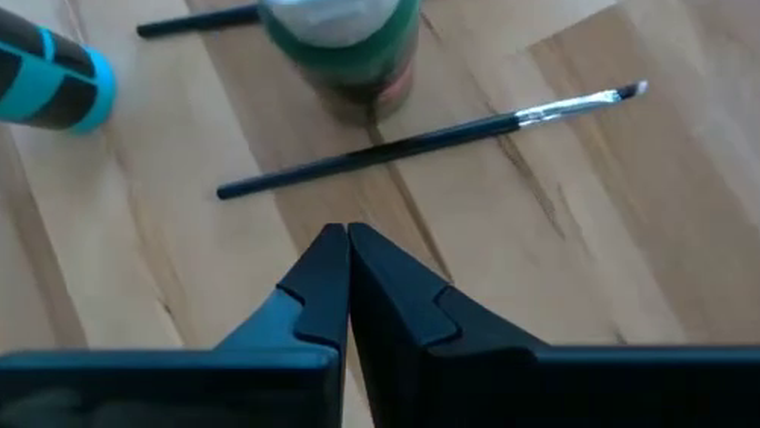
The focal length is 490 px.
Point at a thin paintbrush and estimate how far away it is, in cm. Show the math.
Location: (490, 126)
Opposite edges: (218, 192), (646, 90)
Size in pixels = sqrt((646 - 218)^2 + (192 - 90)^2) = 440 px
Actual size ≈ 14.5 cm
Depth = focal length * actual size / size in pixels = 490 * 14.5 / 440 = 16.1 cm
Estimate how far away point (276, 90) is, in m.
0.18
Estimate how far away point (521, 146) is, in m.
0.16
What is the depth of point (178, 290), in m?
0.18
